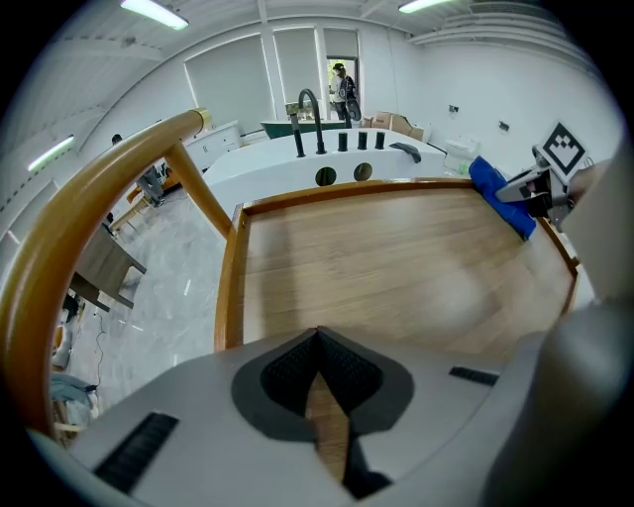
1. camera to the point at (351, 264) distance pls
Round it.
14cm.
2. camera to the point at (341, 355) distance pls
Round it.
8cm.
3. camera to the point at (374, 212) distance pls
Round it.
17cm.
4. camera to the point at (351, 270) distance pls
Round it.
13cm.
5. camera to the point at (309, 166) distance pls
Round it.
63cm.
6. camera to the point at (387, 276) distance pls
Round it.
13cm.
